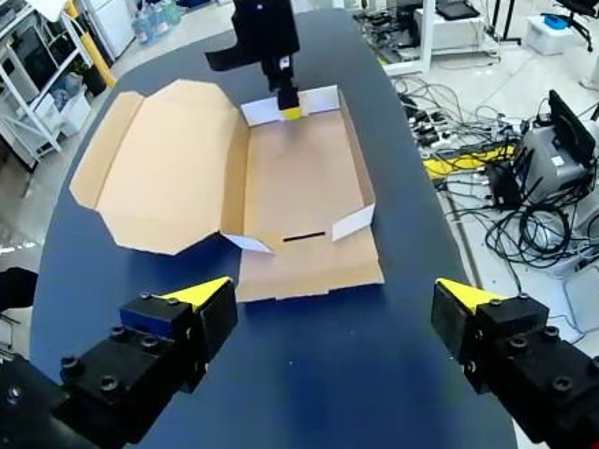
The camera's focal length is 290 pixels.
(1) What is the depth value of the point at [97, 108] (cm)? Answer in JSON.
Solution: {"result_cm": 231.6}
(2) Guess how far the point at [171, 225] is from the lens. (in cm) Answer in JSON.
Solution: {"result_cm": 26.1}
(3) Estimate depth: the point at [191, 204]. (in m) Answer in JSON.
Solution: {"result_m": 0.279}
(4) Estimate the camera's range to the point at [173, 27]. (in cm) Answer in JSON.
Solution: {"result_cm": 296.5}
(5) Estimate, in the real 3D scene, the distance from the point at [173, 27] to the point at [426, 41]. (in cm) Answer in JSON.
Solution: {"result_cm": 339.3}
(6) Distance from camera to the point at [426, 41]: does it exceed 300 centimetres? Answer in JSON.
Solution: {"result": false}
